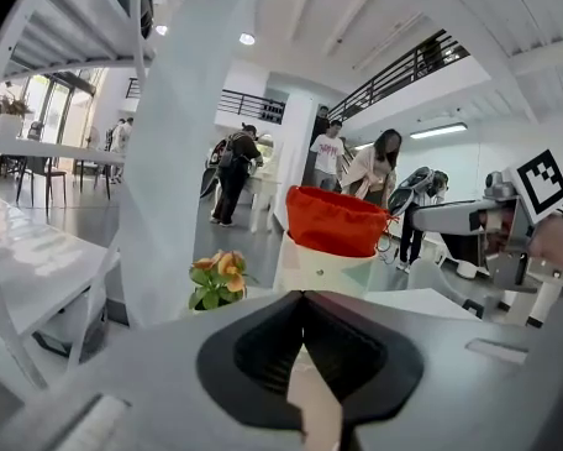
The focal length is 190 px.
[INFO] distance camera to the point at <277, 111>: 5.50 m
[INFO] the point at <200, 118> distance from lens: 0.55 m
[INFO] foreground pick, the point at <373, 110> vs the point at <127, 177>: the point at <127, 177>
